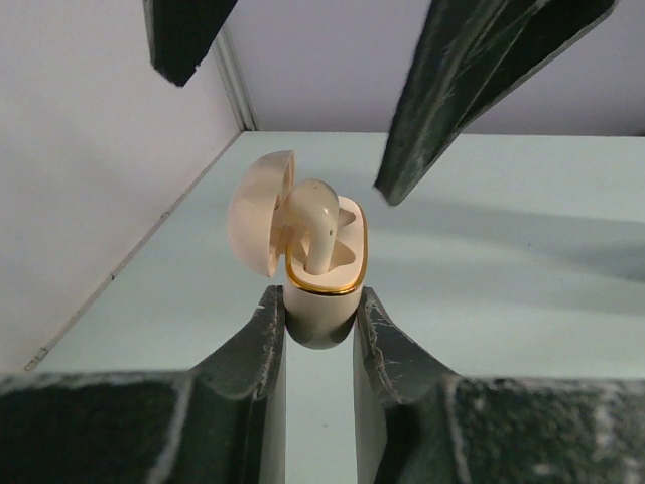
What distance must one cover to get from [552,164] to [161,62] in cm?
60.2

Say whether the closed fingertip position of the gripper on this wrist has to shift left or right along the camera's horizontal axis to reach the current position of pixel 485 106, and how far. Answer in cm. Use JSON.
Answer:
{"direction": "right", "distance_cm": 4.2}

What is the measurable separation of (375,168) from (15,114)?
468 millimetres

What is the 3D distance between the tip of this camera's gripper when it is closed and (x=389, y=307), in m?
0.340

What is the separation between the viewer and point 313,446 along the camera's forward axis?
10.4cm

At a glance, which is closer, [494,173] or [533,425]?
[533,425]

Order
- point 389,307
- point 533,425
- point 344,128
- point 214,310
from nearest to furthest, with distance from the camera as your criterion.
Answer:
point 533,425 < point 389,307 < point 214,310 < point 344,128

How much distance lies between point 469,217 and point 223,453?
560mm

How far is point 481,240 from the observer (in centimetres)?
52.4

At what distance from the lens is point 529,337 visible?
0.418 m

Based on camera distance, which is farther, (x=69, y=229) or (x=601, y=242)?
(x=69, y=229)

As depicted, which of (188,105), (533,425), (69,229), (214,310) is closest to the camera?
(533,425)

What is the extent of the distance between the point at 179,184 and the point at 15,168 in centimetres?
26.9

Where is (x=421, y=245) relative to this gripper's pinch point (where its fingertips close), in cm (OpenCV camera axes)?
(12.2, -1.5, 38.8)

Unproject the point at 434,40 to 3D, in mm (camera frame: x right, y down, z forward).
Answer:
(22, -40, 86)

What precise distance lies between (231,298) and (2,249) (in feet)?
0.851

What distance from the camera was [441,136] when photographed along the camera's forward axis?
0.356ft

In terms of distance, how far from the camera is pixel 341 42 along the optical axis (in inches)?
28.63

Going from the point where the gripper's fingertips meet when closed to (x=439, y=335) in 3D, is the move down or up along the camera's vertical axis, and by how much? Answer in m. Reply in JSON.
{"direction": "down", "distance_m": 0.076}

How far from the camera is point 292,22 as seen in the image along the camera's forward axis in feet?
2.400

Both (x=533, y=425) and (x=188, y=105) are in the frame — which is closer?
(x=533, y=425)

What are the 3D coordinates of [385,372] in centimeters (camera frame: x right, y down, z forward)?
(1.1, 2.4, 7.9)

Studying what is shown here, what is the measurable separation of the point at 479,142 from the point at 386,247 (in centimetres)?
26.9

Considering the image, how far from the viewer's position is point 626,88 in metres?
0.630

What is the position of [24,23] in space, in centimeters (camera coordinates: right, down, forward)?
(-33.5, -24.6, 49.2)

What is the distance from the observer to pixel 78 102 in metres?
0.560

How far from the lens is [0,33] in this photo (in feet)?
1.547
